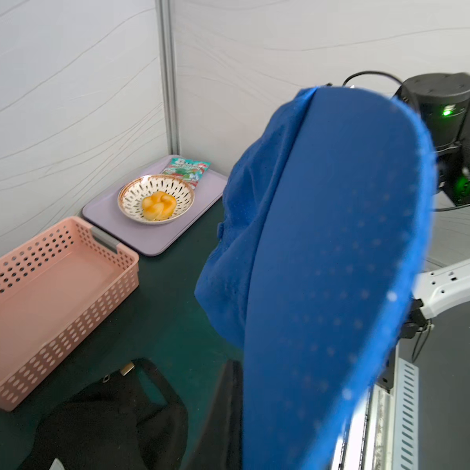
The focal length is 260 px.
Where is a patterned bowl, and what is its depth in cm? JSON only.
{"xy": [150, 183], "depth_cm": 77.1}
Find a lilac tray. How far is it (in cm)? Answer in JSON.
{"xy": [148, 239], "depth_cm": 65.7}
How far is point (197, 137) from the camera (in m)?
0.873
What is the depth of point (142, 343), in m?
0.496
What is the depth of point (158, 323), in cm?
52.5
